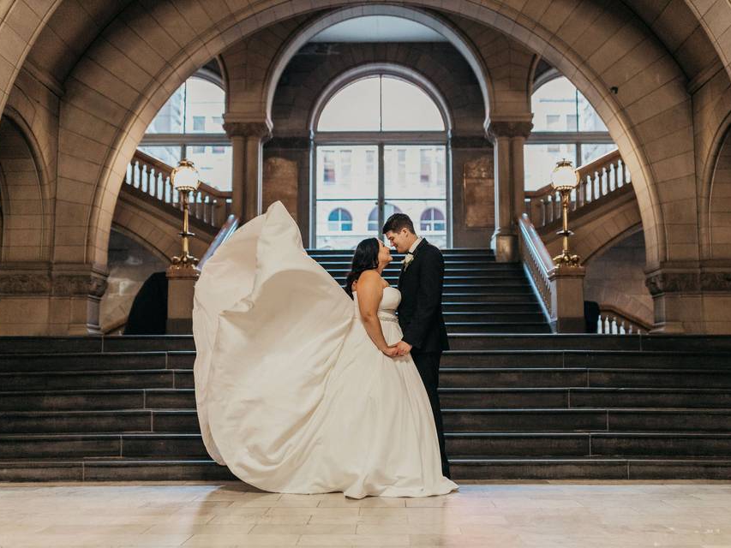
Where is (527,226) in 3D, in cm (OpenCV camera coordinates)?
(286, -84, 1497)

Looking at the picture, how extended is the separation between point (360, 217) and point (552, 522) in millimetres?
16044

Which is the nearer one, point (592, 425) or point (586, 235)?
point (592, 425)

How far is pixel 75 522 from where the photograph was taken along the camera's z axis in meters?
4.62

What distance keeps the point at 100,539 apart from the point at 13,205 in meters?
9.06

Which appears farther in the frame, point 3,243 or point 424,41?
point 424,41

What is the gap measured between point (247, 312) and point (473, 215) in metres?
13.9

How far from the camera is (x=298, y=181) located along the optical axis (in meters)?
19.2

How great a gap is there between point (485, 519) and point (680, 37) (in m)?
9.27

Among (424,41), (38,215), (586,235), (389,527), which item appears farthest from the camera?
(424,41)

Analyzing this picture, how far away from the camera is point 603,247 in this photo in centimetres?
1647

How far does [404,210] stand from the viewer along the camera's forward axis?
66.8 ft

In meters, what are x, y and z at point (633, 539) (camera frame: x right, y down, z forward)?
(1.30, 1.29, 4.11)

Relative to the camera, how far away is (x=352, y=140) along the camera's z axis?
20.2m

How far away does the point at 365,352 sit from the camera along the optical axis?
5774mm

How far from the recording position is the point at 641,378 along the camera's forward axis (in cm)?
815

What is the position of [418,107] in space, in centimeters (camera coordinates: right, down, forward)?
(128, -400, 2037)

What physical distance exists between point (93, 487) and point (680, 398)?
508cm

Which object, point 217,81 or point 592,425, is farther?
point 217,81

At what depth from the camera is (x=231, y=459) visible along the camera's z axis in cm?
559

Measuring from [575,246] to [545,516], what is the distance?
12.2 m

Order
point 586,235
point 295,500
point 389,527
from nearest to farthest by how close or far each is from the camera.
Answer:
point 389,527 < point 295,500 < point 586,235

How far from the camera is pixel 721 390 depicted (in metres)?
7.70
